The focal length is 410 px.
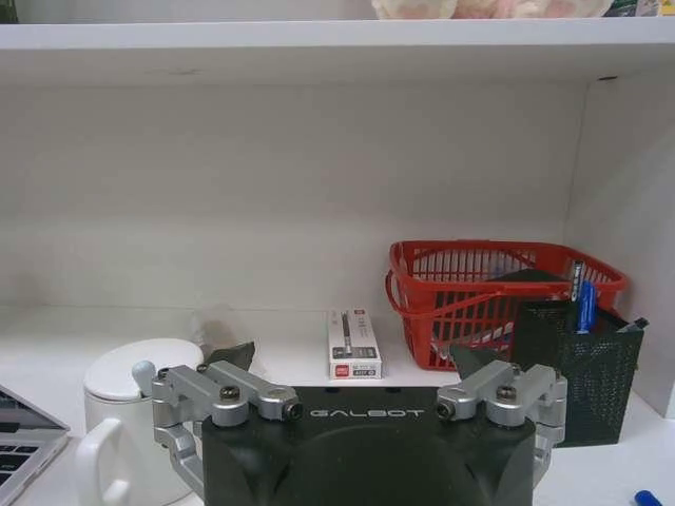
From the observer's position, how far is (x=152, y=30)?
31.6 cm

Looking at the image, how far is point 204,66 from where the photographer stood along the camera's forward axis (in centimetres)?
40.5

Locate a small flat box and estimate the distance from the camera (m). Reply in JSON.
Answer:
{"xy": [351, 344], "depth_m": 0.496}

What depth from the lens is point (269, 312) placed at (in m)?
0.640

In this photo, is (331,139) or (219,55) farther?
(331,139)

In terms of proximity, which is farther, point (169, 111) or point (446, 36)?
point (169, 111)

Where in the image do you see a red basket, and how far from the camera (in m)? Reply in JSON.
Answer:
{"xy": [497, 295], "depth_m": 0.421}

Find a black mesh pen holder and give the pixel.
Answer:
(576, 368)

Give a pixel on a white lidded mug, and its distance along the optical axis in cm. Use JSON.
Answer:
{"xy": [132, 421], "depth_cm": 27.9}

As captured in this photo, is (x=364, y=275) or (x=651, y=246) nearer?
(x=651, y=246)

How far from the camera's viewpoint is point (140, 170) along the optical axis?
1.951ft

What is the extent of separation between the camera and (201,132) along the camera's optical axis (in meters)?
0.576

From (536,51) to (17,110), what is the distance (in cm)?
66.4

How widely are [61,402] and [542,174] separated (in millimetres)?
650

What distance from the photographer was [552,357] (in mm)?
344

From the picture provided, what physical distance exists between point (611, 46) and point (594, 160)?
0.783ft

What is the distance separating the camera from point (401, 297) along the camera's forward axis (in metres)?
0.494

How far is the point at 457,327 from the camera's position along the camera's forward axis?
1.482ft

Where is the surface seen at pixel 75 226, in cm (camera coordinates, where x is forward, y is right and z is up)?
(62.4, -39.4, 4.6)

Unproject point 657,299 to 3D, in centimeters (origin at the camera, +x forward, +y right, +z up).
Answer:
(41.0, 32.6, -4.4)

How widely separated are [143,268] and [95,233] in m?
0.089
